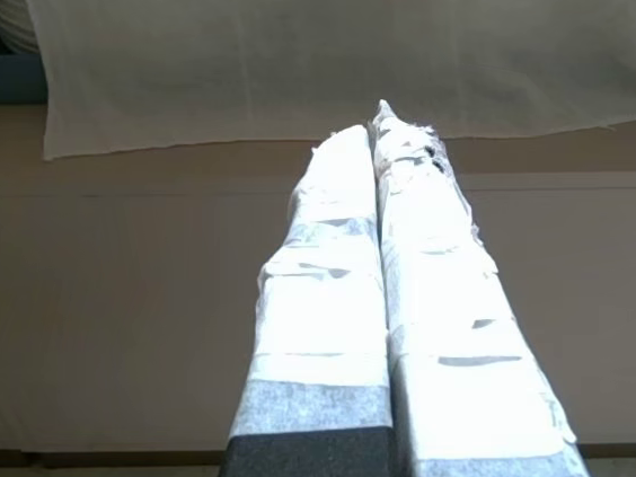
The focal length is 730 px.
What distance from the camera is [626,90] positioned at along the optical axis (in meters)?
0.497

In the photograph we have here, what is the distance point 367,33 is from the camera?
0.486 m

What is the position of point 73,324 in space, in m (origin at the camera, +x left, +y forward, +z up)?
(0.193, 0.575, -0.067)

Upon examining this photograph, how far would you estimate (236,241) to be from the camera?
0.513m

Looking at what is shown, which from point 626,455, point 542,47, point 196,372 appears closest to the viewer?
point 542,47

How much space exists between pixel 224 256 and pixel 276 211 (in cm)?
5.7

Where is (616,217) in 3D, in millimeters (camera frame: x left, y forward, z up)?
(-204, 498, 15)

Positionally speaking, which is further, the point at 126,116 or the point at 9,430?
the point at 9,430

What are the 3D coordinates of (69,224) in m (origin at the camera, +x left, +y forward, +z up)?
(0.173, 0.501, 0.009)

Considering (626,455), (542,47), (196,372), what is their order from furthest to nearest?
(626,455)
(196,372)
(542,47)

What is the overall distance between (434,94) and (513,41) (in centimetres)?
6.3

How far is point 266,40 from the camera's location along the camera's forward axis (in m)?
0.495

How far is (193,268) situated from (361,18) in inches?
8.44

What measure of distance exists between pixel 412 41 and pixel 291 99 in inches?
3.67

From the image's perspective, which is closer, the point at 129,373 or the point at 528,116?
the point at 528,116

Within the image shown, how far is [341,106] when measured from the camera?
0.508 m

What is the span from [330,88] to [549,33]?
153 mm

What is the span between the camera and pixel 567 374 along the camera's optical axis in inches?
24.59

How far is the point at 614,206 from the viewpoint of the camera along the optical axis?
0.492m

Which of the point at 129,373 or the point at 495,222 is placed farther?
the point at 129,373

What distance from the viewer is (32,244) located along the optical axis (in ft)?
1.684

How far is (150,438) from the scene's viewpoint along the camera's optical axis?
692mm

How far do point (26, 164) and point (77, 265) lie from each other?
3.31 inches
